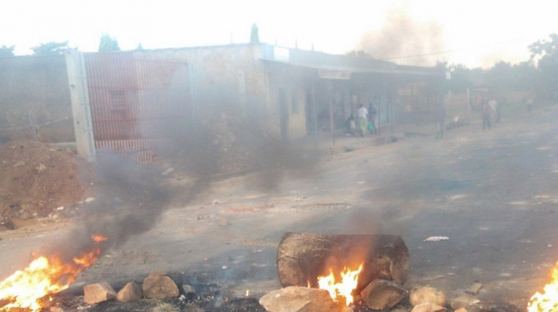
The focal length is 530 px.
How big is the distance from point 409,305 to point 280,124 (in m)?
13.9

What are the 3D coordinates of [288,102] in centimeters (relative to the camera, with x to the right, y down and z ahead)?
(32, -189, 1893)

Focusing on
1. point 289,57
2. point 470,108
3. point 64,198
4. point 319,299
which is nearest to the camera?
point 319,299

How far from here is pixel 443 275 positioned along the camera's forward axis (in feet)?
16.3

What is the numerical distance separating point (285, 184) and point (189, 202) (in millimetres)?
2266

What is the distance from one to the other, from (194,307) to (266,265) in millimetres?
1311

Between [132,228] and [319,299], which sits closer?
[319,299]

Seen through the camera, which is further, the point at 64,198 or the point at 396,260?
the point at 64,198

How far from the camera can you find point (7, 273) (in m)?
5.95

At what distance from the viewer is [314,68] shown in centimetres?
1640

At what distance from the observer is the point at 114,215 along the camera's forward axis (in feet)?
27.5

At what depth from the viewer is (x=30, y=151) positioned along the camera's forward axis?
10.4m

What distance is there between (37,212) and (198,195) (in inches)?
112

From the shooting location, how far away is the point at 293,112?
1937 cm

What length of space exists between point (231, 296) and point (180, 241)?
2347 mm

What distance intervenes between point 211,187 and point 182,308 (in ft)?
22.1

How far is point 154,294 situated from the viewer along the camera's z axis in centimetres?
477

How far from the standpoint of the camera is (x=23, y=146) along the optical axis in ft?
34.5

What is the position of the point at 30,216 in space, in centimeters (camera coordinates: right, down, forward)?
(-424, 103, 910)

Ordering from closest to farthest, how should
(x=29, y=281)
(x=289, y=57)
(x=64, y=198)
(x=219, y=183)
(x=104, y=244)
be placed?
(x=29, y=281), (x=104, y=244), (x=64, y=198), (x=219, y=183), (x=289, y=57)

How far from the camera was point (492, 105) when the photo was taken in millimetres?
25241

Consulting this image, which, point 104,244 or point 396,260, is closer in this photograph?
point 396,260

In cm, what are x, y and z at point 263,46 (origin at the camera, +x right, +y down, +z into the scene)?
(-48, -349, 1703)
